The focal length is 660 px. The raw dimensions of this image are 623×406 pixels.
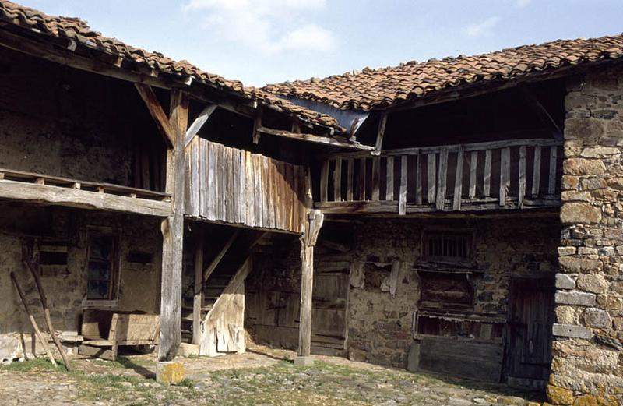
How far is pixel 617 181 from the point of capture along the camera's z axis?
890cm

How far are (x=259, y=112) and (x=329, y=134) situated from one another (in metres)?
1.37

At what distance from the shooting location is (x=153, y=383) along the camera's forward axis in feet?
28.4

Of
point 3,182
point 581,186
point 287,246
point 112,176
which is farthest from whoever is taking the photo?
point 287,246

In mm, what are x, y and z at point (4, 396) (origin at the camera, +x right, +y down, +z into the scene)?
(-3452, 2170, 7457)

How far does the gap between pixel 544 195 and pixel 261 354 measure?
6.09 m

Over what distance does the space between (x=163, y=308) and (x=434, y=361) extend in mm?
5308

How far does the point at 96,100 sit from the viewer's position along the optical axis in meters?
10.7

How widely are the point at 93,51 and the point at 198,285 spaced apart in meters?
5.45

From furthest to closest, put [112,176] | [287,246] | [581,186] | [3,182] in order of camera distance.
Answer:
[287,246]
[112,176]
[581,186]
[3,182]

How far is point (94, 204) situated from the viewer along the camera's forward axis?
8242mm

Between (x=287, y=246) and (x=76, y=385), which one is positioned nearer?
(x=76, y=385)

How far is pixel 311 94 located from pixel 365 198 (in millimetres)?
2247

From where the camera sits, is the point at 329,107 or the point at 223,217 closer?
the point at 223,217

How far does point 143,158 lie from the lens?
11023 mm

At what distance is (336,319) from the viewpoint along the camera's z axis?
13039 millimetres

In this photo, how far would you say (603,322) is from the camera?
28.6ft

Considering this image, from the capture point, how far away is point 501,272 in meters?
11.4

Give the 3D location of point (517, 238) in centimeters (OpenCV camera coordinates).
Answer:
(351, 61, 1130)

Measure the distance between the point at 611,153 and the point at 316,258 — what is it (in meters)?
6.20

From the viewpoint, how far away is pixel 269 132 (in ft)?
34.1

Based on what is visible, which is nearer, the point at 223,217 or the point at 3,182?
the point at 3,182

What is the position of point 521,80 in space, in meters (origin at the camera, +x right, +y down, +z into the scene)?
(2.98, -1.74, 9.44)
